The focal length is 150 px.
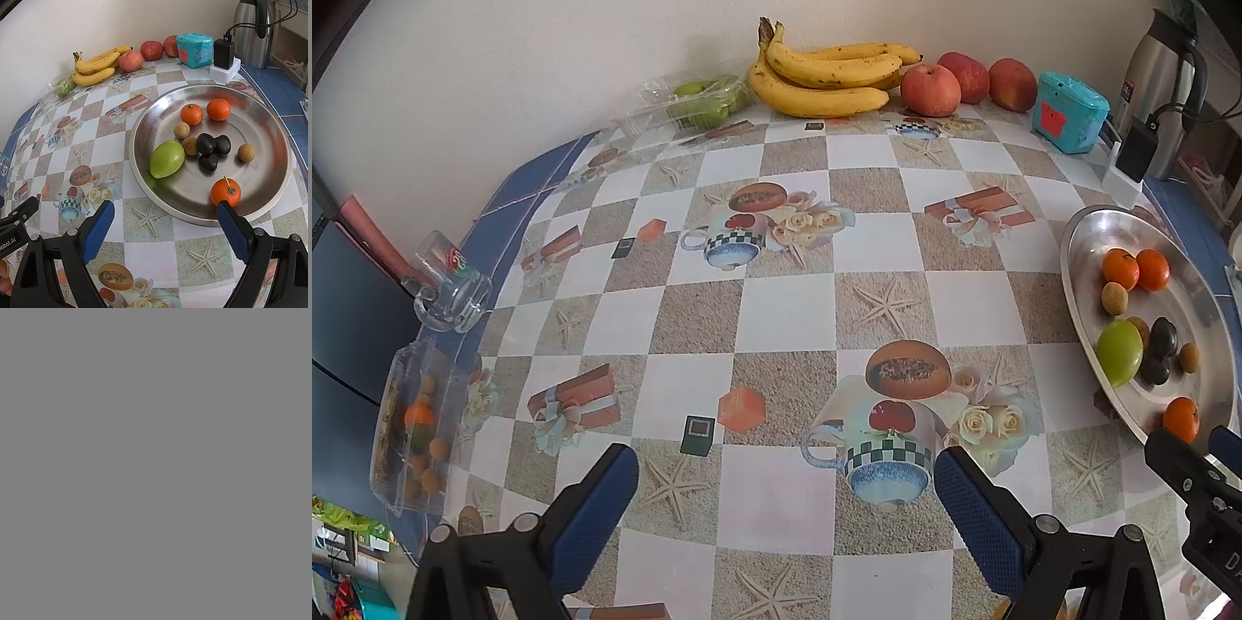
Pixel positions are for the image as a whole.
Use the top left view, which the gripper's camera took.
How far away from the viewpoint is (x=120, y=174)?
0.221 metres

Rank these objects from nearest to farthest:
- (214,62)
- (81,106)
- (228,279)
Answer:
(228,279) < (214,62) < (81,106)

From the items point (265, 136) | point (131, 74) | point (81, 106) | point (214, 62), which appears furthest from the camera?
point (131, 74)

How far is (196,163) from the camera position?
20.0 cm

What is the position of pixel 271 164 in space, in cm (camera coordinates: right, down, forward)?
(17.1, 1.3, 16.2)

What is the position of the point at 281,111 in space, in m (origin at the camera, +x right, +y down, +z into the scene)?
(0.267, -0.097, 0.210)

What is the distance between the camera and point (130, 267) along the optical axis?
0.477ft

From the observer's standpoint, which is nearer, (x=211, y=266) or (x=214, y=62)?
(x=211, y=266)

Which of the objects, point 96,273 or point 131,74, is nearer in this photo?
point 96,273

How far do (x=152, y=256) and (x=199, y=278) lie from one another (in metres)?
0.066

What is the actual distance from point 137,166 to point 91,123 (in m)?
0.193

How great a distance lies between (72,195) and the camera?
0.724 feet

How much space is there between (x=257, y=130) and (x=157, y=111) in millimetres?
176

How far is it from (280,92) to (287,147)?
217 mm

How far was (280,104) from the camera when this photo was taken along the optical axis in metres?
0.220

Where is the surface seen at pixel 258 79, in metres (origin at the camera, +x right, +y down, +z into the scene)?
(0.270, -0.206, 0.274)

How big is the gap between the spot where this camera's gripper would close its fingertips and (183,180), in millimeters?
73

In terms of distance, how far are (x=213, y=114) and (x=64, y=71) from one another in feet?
2.058

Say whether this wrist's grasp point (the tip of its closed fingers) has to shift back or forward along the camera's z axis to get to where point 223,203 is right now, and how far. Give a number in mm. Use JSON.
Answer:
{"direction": "back", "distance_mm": 29}

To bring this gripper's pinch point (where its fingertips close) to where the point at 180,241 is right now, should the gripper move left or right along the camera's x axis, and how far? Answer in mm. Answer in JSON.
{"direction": "right", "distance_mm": 21}

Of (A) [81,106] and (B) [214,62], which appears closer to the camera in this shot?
(B) [214,62]

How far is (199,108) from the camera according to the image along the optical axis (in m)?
0.217

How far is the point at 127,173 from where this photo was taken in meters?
0.219

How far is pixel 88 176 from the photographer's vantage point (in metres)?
0.233

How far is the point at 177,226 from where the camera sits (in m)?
0.164

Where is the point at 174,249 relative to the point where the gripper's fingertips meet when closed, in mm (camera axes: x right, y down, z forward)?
(13, 72, 22)

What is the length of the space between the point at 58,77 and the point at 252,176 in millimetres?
753
